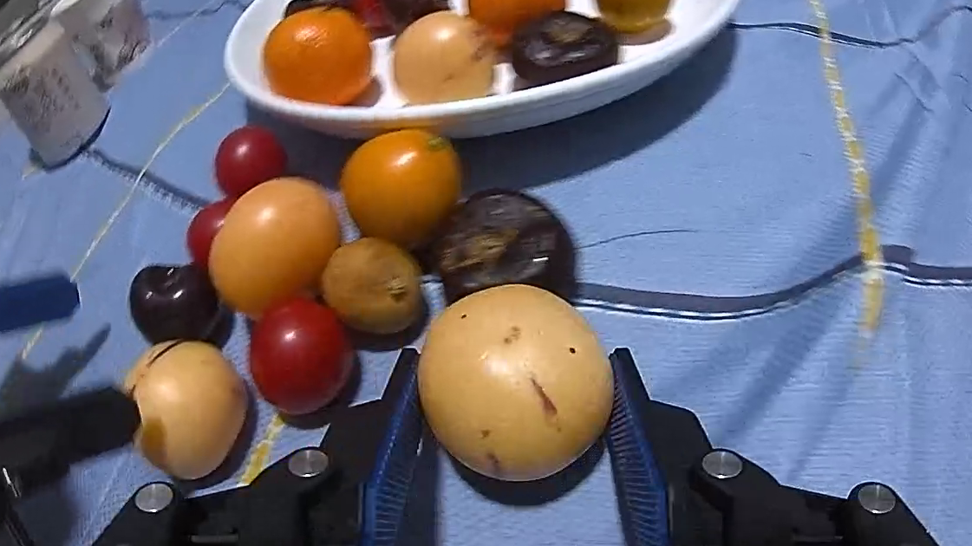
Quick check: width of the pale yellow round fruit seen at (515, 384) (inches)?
I'd put it at 1.5 in.
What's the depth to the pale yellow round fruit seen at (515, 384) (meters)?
About 0.097 m from the camera.
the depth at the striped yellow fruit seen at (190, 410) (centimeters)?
Maybe 11.4 cm.
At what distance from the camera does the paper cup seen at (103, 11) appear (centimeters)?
Its depth is about 27.8 cm.
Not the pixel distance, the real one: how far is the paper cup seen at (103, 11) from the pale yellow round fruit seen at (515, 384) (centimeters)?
They're about 39.8 cm apart.
